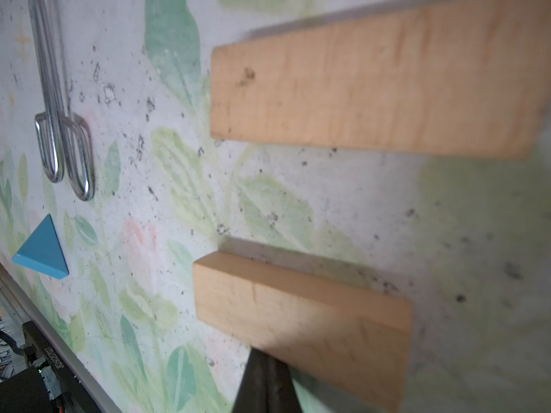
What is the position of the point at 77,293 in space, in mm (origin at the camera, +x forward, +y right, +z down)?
(199, -180, 74)

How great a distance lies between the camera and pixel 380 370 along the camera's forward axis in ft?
0.19

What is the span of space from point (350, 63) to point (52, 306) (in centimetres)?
35.5

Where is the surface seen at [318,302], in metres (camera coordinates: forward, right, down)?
(0.065, 0.012, 0.026)

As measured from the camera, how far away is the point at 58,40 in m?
0.14

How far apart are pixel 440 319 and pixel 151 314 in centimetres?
14.7

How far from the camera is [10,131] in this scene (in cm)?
22.1

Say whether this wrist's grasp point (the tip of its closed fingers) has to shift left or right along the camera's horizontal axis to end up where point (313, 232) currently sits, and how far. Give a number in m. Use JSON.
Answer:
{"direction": "right", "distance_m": 0.018}

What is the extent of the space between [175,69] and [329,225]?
0.289 ft

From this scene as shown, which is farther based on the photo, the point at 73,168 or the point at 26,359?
the point at 26,359

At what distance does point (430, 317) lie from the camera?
0.07m

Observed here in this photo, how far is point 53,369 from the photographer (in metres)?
0.25

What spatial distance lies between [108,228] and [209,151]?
0.348ft

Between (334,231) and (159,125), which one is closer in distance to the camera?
(334,231)

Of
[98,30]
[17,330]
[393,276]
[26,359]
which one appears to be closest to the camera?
[393,276]

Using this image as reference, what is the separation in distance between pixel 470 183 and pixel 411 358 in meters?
0.05

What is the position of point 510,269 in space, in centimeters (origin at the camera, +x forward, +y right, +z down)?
(5.5, 5.4, 1.4)

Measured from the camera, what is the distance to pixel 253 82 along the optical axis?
6.5 cm

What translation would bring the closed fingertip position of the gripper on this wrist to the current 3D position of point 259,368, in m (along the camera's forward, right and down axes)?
(-0.020, 0.000, -0.007)

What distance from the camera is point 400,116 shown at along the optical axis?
0.163 ft

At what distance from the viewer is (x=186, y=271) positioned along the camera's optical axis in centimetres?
11.5

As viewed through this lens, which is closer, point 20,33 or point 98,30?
point 98,30

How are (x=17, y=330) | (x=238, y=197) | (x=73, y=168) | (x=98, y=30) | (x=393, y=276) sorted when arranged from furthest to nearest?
(x=17, y=330), (x=73, y=168), (x=98, y=30), (x=238, y=197), (x=393, y=276)

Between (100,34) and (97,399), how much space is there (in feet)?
0.96

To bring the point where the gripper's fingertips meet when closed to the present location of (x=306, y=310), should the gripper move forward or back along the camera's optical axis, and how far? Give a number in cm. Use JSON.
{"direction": "back", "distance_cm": 2.4}

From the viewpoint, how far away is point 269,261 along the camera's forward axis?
0.09 m

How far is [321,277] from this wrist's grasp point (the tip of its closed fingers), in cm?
4.1
